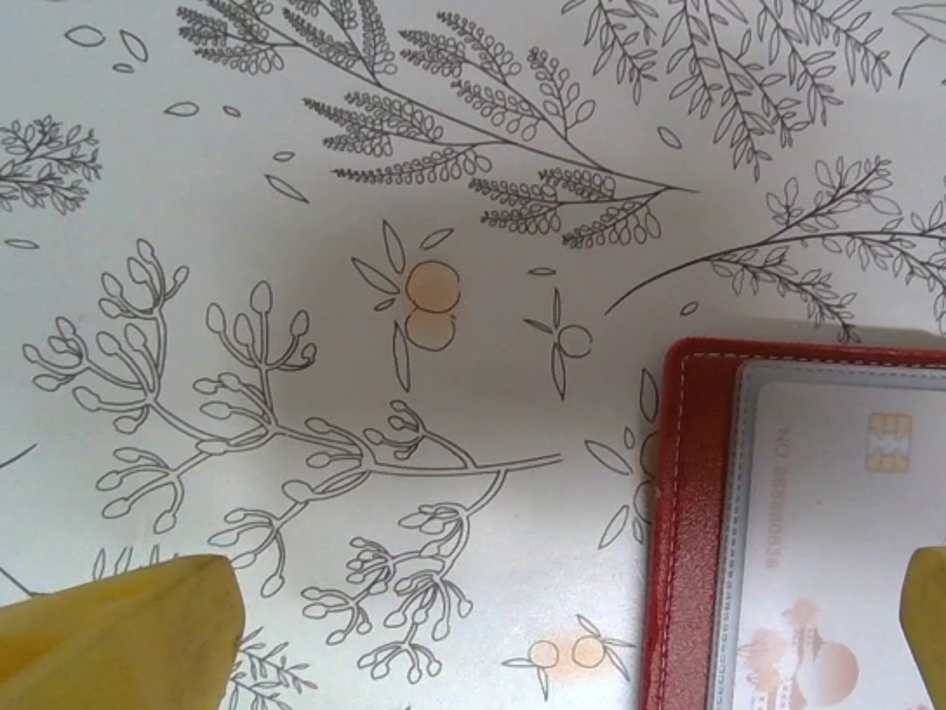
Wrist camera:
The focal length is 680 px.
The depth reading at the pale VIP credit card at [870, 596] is 0.134m.
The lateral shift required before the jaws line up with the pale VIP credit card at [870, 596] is 0.059m to the right.
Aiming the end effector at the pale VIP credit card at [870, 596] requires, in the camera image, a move down.
